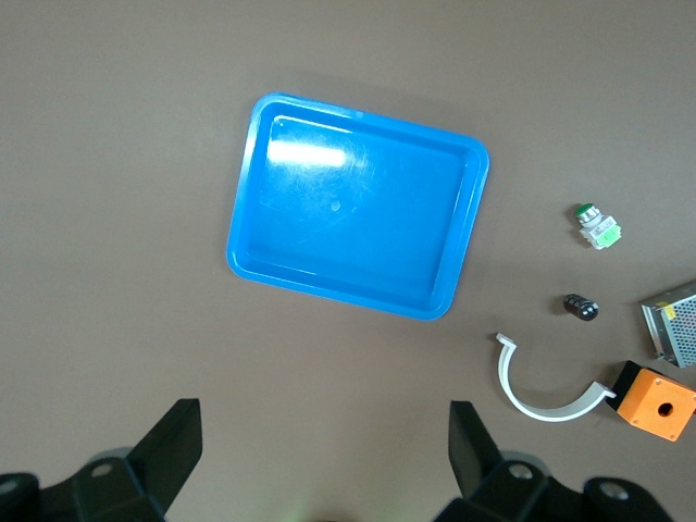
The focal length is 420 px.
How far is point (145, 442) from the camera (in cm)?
11.9
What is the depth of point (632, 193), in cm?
59.9
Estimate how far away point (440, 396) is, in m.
0.66
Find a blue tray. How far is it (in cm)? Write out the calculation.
Position in the image: (353, 218)
Endpoints: (240, 180), (471, 234)
Size in pixels = √((471 - 240)² + (234 - 180)²) = 237 px
True size ≈ 33.2 cm
Depth = focal length × true size / size in pixels = 420 × 33.2 / 237 = 58.8 cm
